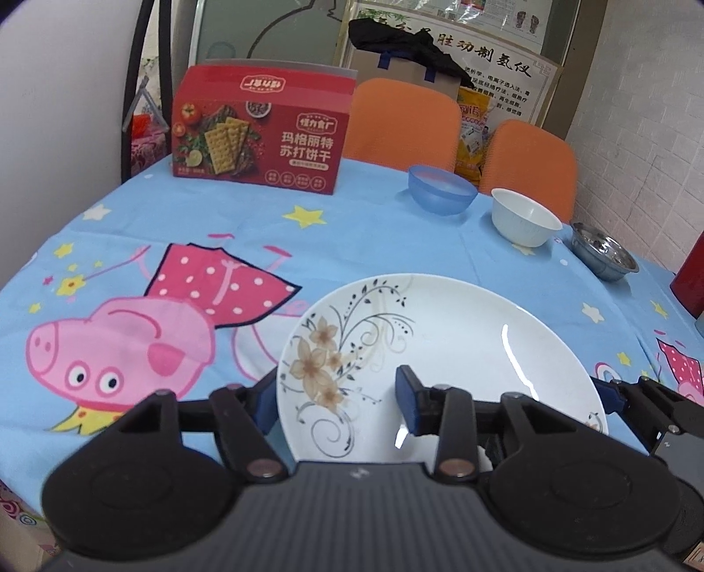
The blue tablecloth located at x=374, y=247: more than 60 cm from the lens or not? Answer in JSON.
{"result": false}
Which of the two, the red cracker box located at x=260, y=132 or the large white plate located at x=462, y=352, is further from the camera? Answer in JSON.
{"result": "red cracker box"}
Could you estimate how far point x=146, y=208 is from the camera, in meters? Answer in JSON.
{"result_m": 0.306}
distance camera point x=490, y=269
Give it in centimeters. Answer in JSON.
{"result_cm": 35.4}
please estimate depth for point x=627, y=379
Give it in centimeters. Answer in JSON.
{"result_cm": 25.5}
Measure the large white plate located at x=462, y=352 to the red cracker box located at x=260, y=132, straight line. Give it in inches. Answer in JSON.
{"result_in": 13.3}
